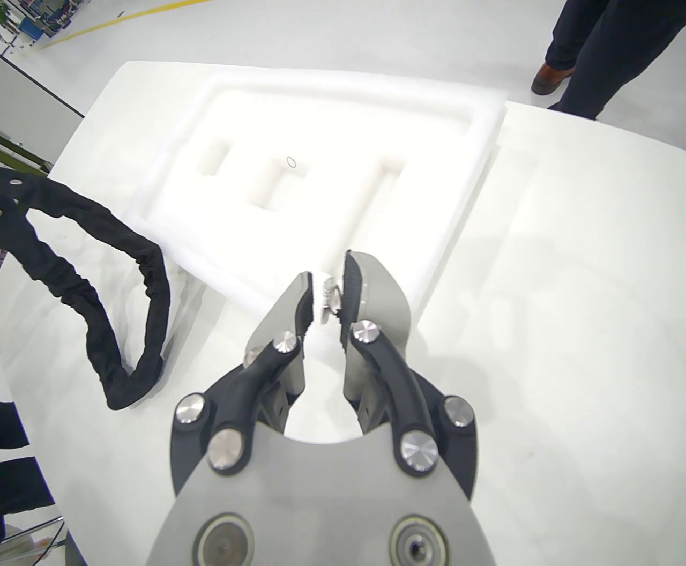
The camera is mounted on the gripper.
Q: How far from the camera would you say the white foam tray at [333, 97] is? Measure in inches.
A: 8.4 inches
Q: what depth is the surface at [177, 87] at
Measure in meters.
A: 0.379 meters
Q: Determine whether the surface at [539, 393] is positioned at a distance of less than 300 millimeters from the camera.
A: yep
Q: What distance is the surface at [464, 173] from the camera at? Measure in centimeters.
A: 15.6 centimeters
